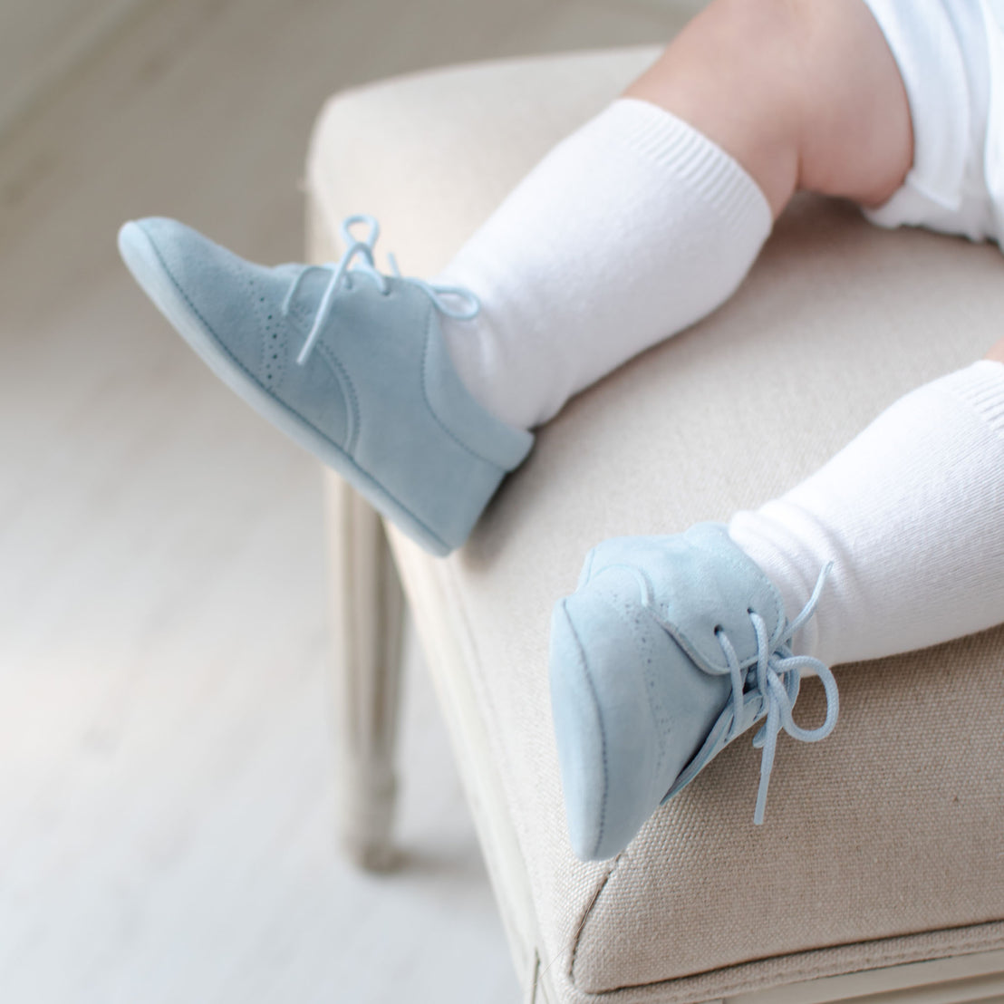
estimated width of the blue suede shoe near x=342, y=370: 1.9 inches
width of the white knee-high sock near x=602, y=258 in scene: 2.2 inches
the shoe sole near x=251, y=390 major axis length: 4.3 inches
